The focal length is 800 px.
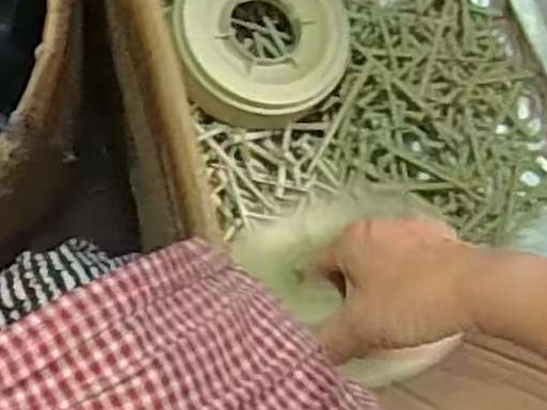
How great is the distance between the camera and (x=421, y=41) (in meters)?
0.789

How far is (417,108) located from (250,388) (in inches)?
20.43

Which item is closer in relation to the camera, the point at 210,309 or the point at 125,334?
the point at 125,334

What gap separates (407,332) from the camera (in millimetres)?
442

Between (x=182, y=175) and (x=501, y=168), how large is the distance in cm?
47.3

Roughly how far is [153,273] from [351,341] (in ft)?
0.612

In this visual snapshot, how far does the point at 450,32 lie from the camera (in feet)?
2.645

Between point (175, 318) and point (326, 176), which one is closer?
point (175, 318)

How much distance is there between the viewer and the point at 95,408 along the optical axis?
272mm

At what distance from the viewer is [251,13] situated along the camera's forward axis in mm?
758

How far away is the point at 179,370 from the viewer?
0.288 metres

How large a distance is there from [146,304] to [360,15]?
0.560 m

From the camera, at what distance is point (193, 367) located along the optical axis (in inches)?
11.55

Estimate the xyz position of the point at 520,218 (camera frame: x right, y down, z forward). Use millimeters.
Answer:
(224, 12, 780)

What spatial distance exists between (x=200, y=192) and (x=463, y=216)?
16.62 inches

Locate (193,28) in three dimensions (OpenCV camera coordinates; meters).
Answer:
(-0.068, -0.151, 0.677)

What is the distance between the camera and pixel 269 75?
700 mm

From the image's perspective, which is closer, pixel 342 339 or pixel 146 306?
pixel 146 306

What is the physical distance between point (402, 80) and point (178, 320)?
0.533 m

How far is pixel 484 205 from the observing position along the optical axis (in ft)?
2.582

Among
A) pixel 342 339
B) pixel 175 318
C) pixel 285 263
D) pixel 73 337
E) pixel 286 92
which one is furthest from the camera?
pixel 286 92

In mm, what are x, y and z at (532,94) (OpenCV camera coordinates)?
(249, -109, 822)

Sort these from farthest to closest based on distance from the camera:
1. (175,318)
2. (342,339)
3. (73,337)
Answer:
(342,339) > (175,318) > (73,337)
